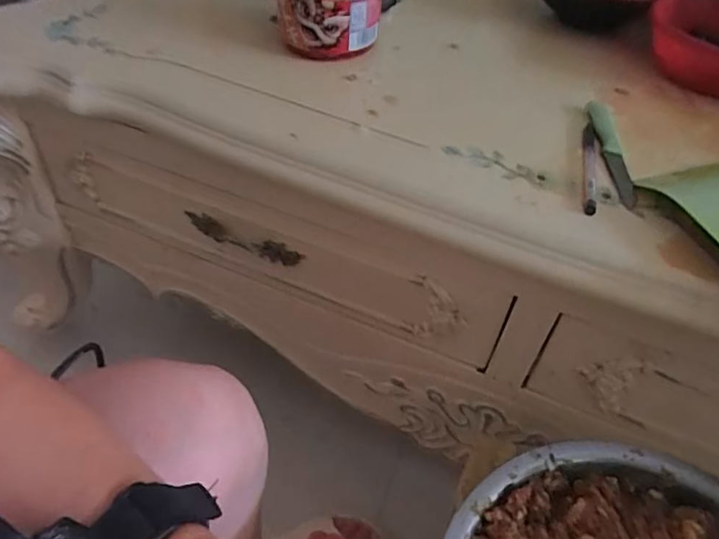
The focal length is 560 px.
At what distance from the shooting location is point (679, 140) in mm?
553

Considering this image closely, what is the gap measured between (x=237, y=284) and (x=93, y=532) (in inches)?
18.05

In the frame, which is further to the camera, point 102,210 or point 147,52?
point 102,210

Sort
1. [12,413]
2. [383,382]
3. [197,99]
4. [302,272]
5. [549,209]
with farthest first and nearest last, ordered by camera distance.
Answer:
[383,382]
[302,272]
[197,99]
[549,209]
[12,413]

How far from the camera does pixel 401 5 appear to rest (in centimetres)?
69.7

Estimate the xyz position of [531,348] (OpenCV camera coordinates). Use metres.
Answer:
(0.164, 0.075, 0.539)

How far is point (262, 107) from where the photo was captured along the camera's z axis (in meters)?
0.521

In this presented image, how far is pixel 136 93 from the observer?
0.527 meters

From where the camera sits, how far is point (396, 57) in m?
0.624

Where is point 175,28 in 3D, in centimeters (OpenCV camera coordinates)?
(-22.6, -29.5, 67.7)

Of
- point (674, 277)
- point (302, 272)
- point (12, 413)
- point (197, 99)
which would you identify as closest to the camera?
point (12, 413)

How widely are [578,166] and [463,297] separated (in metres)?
0.153

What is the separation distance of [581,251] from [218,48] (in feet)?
1.621

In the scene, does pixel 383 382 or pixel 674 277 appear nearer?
pixel 674 277

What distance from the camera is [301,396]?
0.854m

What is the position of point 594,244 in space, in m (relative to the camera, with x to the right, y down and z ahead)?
(0.173, -0.019, 0.415)

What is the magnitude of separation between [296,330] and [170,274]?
184 mm

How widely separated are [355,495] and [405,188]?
1.627 feet

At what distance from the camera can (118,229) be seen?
27.53 inches

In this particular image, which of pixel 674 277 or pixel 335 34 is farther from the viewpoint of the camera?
pixel 335 34

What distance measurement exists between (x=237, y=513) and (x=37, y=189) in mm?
525

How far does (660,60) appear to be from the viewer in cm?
61.1

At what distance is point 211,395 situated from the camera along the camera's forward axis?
333mm
